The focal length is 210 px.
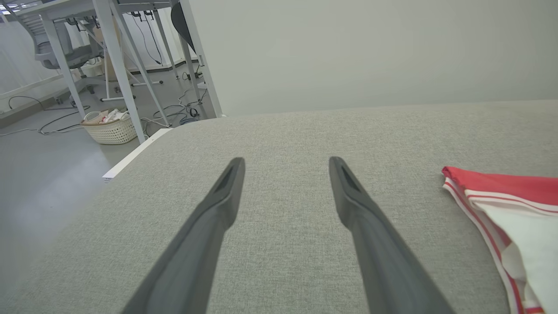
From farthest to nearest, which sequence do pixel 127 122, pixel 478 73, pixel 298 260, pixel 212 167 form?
pixel 127 122, pixel 478 73, pixel 212 167, pixel 298 260

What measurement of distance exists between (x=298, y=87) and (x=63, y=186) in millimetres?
1391

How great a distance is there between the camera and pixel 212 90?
767 mm

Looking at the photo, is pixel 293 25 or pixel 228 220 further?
pixel 293 25

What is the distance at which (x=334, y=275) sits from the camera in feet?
0.606

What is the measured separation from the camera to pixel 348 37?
578 millimetres

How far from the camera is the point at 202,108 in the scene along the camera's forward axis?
1.685 m

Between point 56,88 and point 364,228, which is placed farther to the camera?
point 56,88

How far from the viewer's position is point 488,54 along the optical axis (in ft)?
1.744

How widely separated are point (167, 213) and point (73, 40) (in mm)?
2942

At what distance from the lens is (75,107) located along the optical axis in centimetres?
227.2

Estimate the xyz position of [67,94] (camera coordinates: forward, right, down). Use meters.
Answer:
(2.621, -2.748, -0.701)

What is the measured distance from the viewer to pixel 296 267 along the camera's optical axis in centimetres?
19.5

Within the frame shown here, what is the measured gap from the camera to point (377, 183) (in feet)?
0.838

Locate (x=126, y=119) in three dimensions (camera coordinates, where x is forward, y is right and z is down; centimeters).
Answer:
(126.7, -93.0, -18.1)

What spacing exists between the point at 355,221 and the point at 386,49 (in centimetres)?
64.0

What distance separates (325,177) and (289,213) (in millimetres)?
70

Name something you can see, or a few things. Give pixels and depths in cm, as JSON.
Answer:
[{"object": "garment", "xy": [501, 191], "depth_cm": 19.5}]
